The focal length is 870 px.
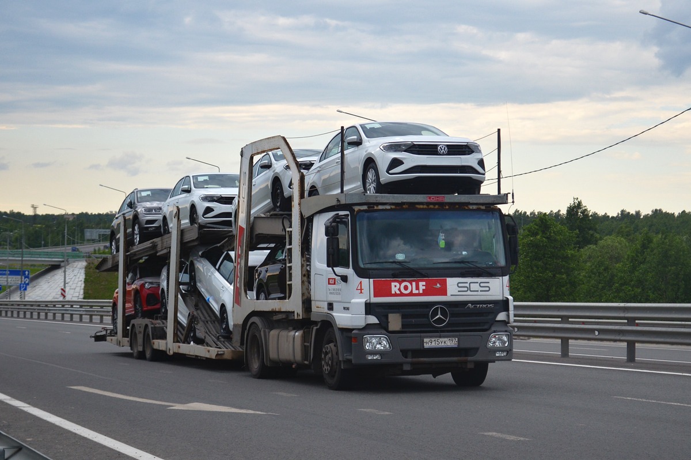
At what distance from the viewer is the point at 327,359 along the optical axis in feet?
35.2

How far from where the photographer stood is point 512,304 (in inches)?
418

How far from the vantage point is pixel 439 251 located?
33.8 feet

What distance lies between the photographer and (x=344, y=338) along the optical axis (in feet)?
33.6

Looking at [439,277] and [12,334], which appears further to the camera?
[12,334]

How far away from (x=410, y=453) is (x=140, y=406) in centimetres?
413

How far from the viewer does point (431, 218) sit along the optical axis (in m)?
10.4

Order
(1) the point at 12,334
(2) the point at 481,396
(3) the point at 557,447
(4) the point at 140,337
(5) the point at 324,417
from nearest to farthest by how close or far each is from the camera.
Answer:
1. (3) the point at 557,447
2. (5) the point at 324,417
3. (2) the point at 481,396
4. (4) the point at 140,337
5. (1) the point at 12,334

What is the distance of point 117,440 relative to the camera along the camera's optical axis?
7.27 meters

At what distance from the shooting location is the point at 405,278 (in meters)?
10.1

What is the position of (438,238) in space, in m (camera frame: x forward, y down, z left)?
(10.32, 0.10, -1.10)

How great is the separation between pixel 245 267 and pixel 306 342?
2431 millimetres

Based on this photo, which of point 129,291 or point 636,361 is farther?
point 129,291

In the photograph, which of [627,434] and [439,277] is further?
[439,277]

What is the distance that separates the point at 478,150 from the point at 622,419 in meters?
4.29

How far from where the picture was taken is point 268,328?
1238 cm

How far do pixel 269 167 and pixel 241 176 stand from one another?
0.83 m

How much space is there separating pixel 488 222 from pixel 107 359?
33.1 feet

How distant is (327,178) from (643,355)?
9.38 metres

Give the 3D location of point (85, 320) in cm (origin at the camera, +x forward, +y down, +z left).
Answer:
(4312, 449, 1288)

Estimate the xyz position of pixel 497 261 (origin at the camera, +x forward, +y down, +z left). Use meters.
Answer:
(10.50, 0.38, -1.83)

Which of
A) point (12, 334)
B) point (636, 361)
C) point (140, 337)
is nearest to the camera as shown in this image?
point (636, 361)

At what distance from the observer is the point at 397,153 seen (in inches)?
431
